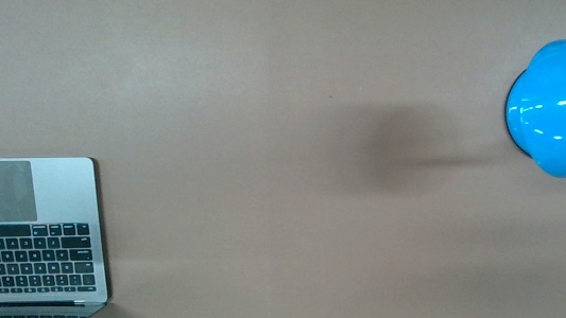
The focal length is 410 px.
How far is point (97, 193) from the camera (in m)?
0.567
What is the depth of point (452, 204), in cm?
58.4
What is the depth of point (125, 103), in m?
0.556
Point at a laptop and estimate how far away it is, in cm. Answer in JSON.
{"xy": [54, 285], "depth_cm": 58.3}
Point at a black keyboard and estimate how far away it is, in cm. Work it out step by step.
Pixel: (45, 259)
Edges: (40, 224), (47, 291)
Size in the image = √((47 - 40)² + (291 - 224)²) = 67 px
True size ≈ 9.9 cm
Depth = focal length × true size / size in the image = 410 × 9.9 / 67 = 60.6 cm
